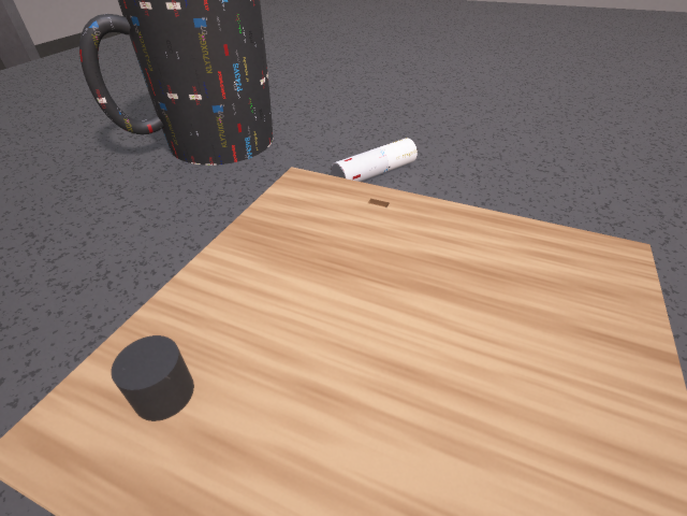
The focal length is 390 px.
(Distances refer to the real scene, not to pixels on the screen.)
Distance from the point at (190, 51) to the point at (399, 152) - 15 cm
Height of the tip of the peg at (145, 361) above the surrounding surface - 2 cm
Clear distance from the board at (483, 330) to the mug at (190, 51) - 6 cm
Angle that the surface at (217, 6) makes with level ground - 90°
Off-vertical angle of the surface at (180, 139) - 3°
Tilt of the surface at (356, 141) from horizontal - 0°
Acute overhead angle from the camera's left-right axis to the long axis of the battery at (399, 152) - 36°
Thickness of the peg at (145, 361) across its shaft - 2 cm
